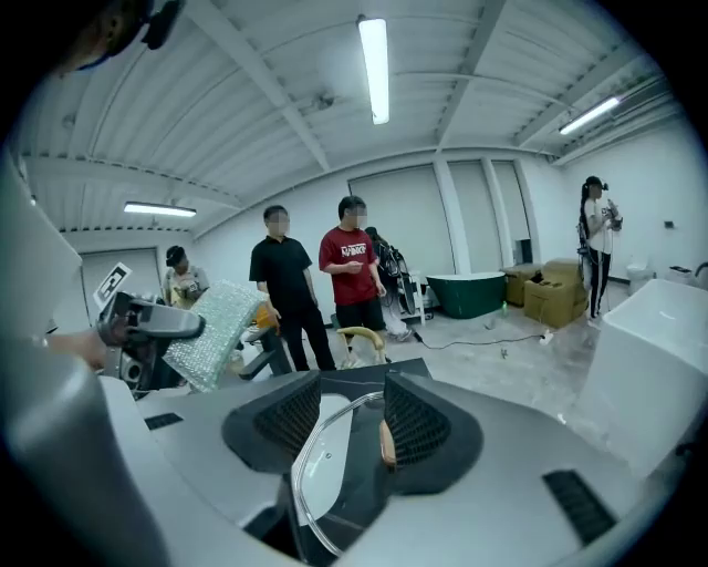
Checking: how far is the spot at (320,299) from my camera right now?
~3.02 m.

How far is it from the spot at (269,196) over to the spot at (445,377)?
~3.77 m.

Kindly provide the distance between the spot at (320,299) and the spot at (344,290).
~1.67 m.

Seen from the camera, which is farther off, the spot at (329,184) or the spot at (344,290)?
The spot at (329,184).

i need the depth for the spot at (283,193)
~2.81 m.

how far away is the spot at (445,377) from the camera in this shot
~1.23 m.

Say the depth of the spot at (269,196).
~2.71 m.

